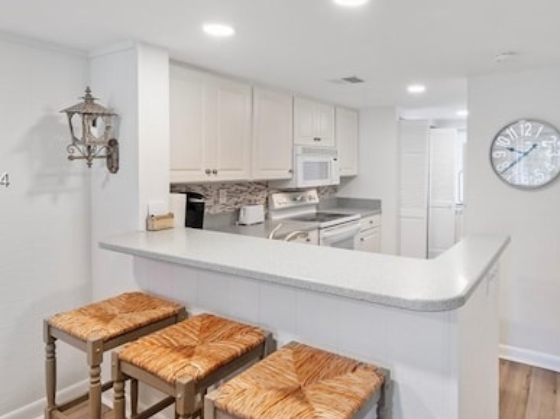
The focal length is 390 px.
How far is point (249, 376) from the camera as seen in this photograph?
4.63ft

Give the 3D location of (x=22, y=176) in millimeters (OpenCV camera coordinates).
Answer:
(-1368, -194, 2404)

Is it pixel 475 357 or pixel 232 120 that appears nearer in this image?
pixel 475 357

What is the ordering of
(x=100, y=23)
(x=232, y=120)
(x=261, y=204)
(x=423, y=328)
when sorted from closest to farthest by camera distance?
(x=423, y=328)
(x=100, y=23)
(x=232, y=120)
(x=261, y=204)

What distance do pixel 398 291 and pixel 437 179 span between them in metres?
3.71

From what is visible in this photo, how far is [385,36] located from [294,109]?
1.79 metres

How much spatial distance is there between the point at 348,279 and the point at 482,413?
0.94m

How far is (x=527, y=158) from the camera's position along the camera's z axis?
253cm

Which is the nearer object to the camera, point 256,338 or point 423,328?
point 423,328

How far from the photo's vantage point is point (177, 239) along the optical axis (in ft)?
7.22

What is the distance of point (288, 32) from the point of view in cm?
202

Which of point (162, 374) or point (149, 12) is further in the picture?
point (149, 12)

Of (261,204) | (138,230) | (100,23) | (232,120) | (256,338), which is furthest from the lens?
(261,204)

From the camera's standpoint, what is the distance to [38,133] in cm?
243

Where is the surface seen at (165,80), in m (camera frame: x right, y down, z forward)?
(-0.66, -0.78, 2.43)

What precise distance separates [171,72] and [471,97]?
217 centimetres

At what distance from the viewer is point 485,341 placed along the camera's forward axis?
1663mm

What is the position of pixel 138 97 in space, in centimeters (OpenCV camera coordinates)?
(-77, -64, 232)

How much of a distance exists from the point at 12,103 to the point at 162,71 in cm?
77

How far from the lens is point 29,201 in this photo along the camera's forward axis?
2.44 m

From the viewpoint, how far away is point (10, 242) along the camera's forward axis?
7.89ft

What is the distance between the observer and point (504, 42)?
1.94m

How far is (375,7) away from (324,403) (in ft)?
5.12
